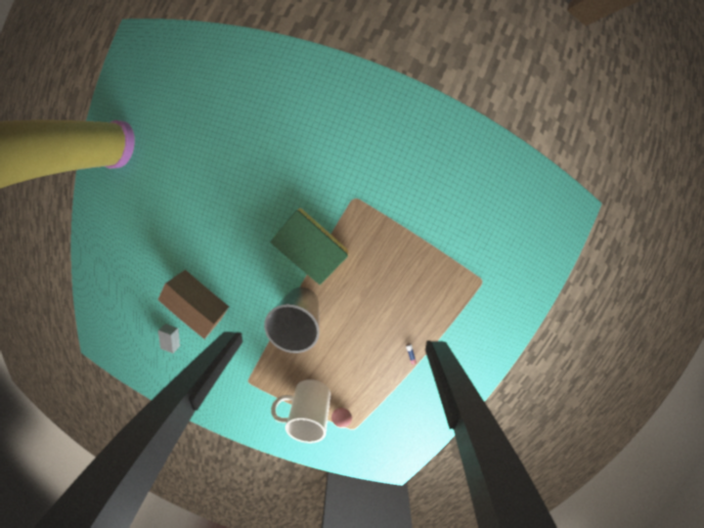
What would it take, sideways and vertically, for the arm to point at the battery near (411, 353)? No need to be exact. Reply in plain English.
Needs 10 centimeters right and 24 centimeters down to point at the battery near (411, 353).
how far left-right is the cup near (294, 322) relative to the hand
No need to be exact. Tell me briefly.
Looks like 10 centimeters left.
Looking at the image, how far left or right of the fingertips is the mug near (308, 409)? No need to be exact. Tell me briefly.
Maybe 8 centimeters left.
